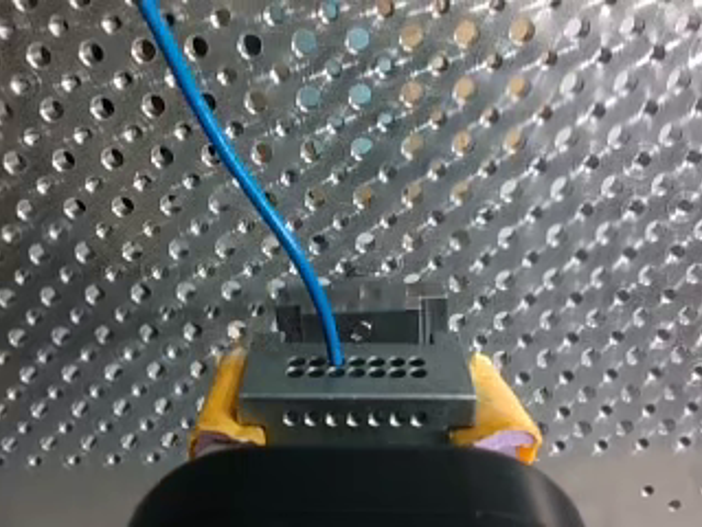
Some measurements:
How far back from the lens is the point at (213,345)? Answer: 31 cm
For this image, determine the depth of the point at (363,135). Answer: 26 cm
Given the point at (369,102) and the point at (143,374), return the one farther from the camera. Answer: the point at (143,374)
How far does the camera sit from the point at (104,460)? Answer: 33 cm
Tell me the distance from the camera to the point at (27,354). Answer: 31 cm
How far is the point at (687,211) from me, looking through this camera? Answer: 28 cm
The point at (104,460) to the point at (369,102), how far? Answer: 22 cm
